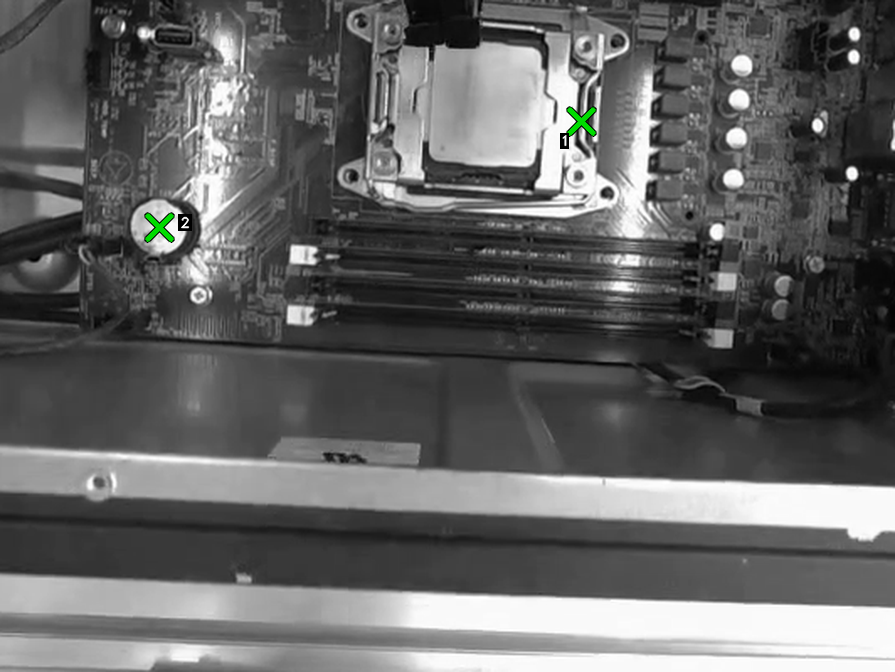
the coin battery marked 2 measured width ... 2.4 cm.
